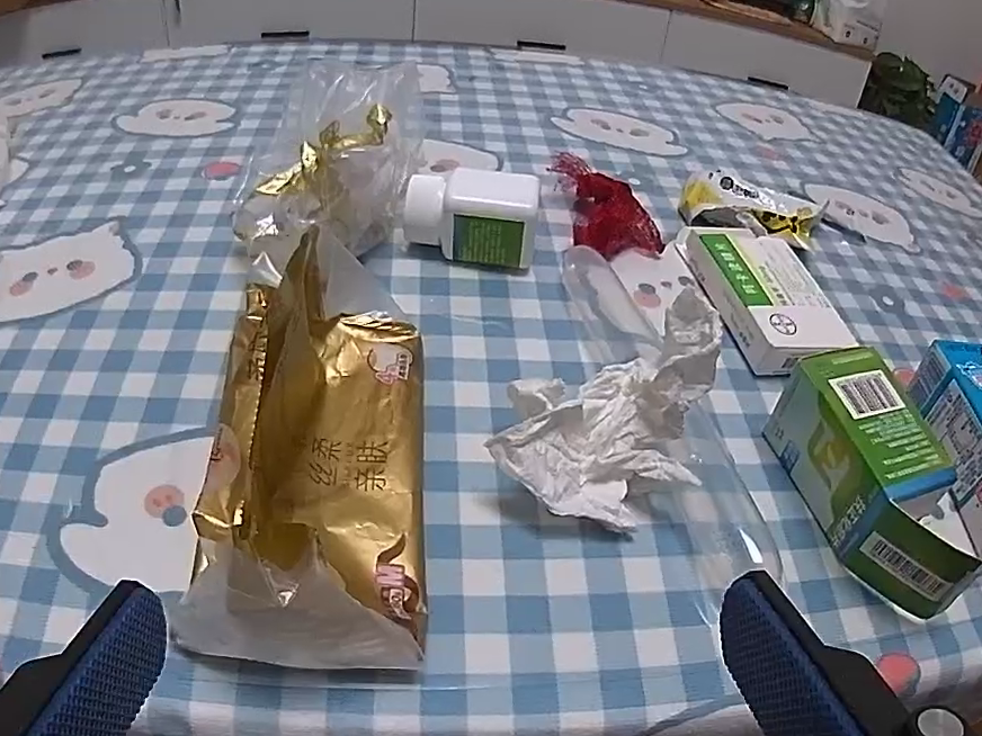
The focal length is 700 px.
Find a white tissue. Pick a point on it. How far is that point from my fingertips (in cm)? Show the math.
Where the fingertips would meet: pixel (438, 580), depth ≈ 13.1 cm
White tissue: pixel (573, 449), depth ≈ 25.0 cm
Ahead = object depth - fingertip depth = 25.0 - 13.1 = 11.9 cm
Right of the fingertips ≈ 4.9 cm
Down from the fingertips ≈ -1.6 cm
Straight-line distance = √(ahead² + right² + down²) = √(11.9² + 4.9² + (-1.6)²) = 13.0 cm
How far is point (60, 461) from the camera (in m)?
0.257
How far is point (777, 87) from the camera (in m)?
1.423
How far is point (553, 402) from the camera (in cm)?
25.6
